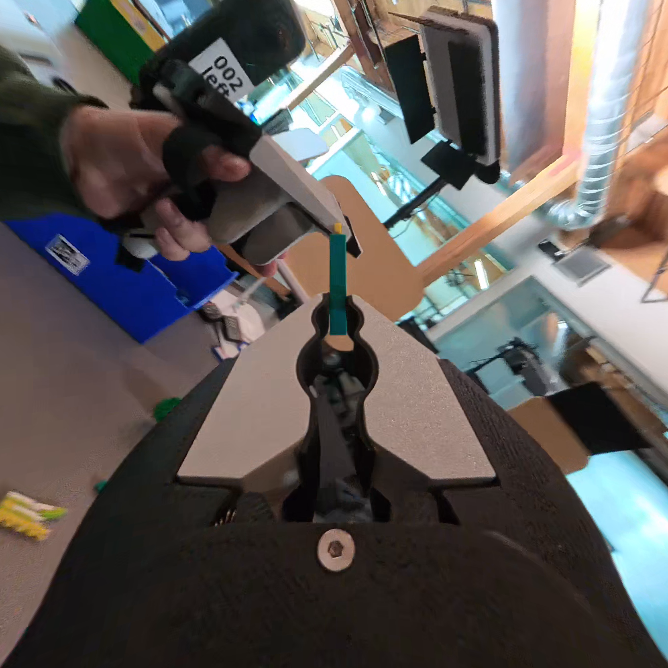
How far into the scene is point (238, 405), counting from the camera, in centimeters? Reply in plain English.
Along the camera's viewing axis, point (238, 405) is 8.2 cm out.
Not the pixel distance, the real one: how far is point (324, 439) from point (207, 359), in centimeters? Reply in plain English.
Between point (324, 439) and point (207, 359), the distance is 27.8 cm.
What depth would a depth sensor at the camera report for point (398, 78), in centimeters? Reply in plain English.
Judging by eye, point (398, 78) is 71.1 cm from the camera.
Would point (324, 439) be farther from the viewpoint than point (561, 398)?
no
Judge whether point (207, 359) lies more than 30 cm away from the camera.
yes
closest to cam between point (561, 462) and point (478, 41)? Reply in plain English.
Depth-wise, of point (561, 462) and point (478, 41), the nearer is point (478, 41).
